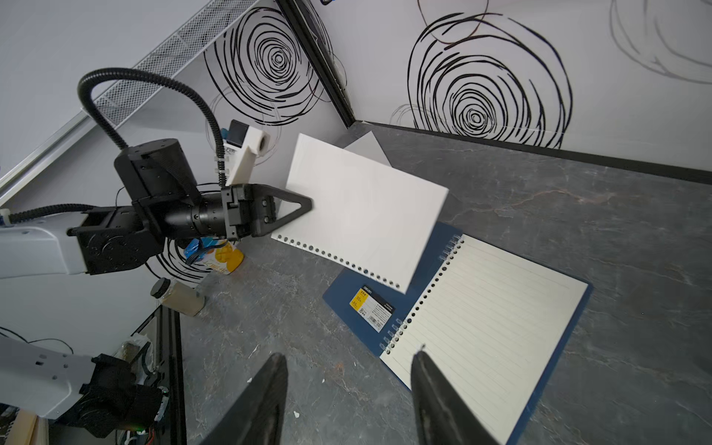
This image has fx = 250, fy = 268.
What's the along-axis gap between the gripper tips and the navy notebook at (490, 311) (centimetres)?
16.3 cm.
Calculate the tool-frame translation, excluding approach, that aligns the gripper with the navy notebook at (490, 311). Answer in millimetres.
Right 170 mm, down 137 mm.
